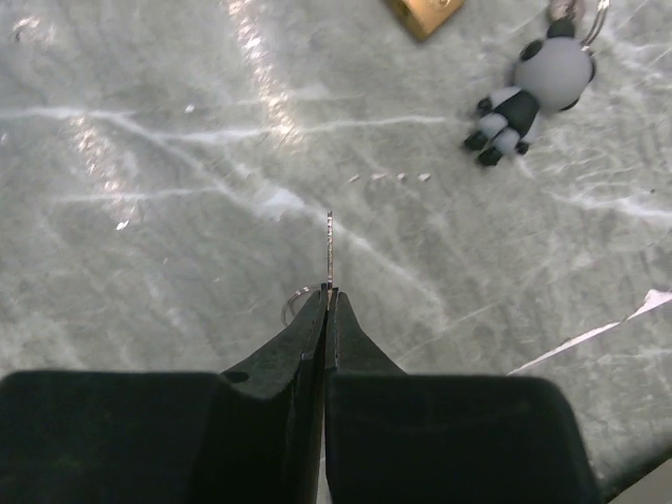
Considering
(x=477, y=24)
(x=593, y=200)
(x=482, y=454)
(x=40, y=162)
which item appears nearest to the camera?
(x=482, y=454)

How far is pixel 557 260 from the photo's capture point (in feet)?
0.62

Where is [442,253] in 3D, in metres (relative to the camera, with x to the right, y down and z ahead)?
(0.043, 0.002, 0.178)

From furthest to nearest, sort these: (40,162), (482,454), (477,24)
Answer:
(477,24), (40,162), (482,454)

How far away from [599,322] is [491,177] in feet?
0.30

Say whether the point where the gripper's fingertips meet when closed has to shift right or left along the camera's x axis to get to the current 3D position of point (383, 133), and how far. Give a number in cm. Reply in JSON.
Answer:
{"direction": "right", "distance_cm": 2.1}

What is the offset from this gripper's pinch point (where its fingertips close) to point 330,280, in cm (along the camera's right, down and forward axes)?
(0.0, -0.6, 1.6)

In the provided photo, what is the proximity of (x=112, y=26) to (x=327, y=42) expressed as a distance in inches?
2.96

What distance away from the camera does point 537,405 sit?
3.2cm

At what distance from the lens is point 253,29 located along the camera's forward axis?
150 millimetres

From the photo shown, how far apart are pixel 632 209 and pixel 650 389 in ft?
0.31

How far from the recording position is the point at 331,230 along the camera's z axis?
16.7 cm

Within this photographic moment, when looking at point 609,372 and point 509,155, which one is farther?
point 609,372

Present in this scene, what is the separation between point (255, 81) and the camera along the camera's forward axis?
153 mm

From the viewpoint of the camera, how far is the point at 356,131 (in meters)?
0.16

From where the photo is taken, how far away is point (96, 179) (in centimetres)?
14.9

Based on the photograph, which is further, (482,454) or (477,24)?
(477,24)

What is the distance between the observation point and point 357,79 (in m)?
0.16

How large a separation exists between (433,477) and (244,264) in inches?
5.60

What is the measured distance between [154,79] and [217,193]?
46 millimetres

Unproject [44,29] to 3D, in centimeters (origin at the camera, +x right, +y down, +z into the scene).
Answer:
(-10.1, -7.4, 13.9)

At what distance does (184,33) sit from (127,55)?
2.1 cm

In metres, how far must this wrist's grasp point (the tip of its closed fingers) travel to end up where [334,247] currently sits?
0.03

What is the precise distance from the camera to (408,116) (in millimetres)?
166

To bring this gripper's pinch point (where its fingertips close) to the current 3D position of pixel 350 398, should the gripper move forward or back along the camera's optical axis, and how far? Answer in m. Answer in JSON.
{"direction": "back", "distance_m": 0.117}

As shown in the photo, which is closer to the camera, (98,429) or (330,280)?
(98,429)

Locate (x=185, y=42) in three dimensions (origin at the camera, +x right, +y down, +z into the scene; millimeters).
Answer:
(-57, -74, 147)
